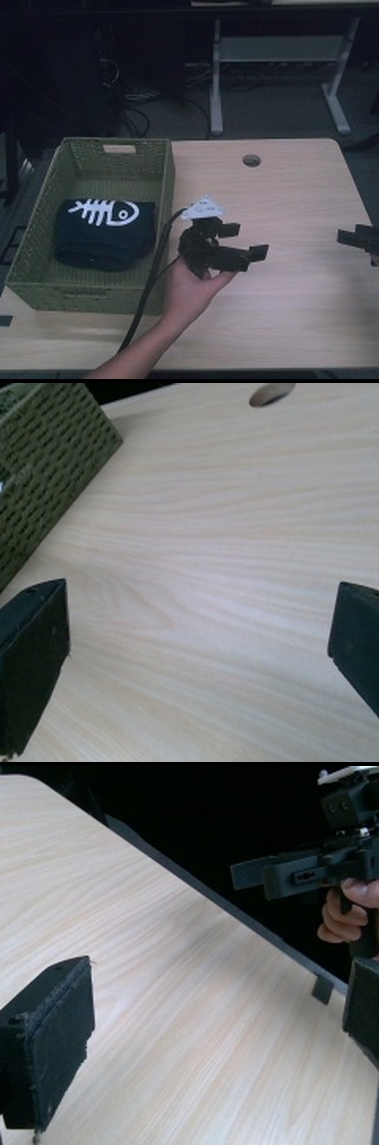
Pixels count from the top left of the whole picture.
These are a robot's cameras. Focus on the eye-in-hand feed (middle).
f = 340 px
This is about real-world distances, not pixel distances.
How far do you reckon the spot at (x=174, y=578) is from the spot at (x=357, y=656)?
about 19.0 centimeters
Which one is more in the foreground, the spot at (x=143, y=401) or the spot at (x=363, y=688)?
the spot at (x=363, y=688)
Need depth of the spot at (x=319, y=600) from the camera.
about 20.5 centimeters
